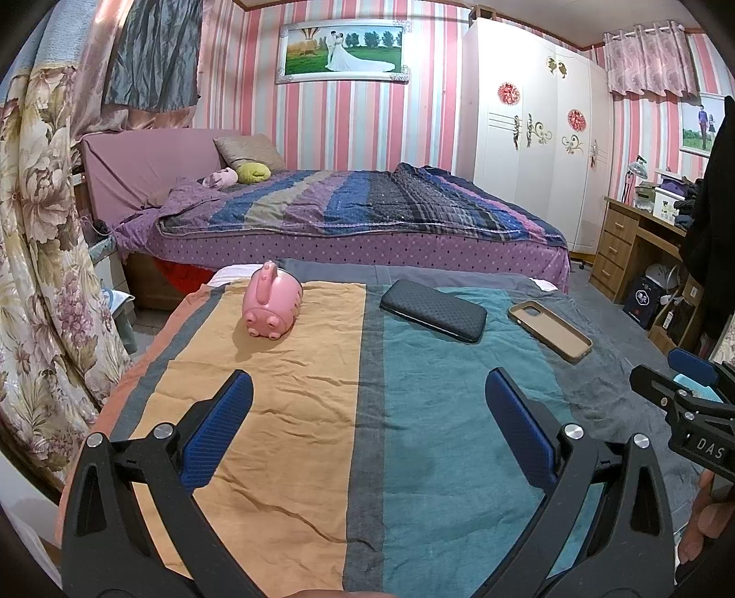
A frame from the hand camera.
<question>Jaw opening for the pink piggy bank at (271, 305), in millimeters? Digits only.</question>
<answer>75</answer>
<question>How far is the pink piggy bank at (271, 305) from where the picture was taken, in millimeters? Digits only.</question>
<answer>331</answer>
